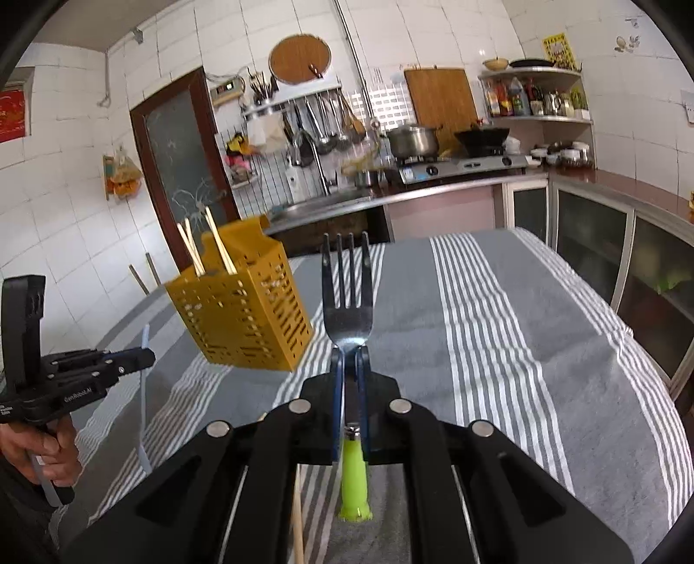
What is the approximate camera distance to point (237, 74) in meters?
1.13

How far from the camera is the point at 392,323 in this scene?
12.36 inches

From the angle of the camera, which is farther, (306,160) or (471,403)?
(306,160)

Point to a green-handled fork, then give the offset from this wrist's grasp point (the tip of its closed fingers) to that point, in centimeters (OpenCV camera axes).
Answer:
(348, 323), offset (0.0, -1.9, -0.4)

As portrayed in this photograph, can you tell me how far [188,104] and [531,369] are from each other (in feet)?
6.52

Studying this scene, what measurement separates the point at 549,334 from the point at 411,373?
0.501ft

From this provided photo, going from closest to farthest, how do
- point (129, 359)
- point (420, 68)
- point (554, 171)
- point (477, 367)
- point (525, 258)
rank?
point (129, 359)
point (477, 367)
point (525, 258)
point (554, 171)
point (420, 68)

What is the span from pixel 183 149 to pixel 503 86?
2.13m

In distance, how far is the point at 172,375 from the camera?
31.9cm

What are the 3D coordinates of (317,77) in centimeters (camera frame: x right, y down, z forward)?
(-17.2, -120.6, 119.7)

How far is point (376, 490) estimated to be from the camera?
5.87 inches

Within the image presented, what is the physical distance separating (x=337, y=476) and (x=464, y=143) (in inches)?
58.43

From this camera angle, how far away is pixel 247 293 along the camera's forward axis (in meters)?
0.25

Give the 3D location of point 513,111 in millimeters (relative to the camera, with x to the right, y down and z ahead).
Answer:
(1076, -1127, 1199)

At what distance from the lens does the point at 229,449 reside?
61 mm

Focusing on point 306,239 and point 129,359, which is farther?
point 306,239

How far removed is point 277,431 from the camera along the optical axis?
66 mm

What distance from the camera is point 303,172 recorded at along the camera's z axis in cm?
142.5
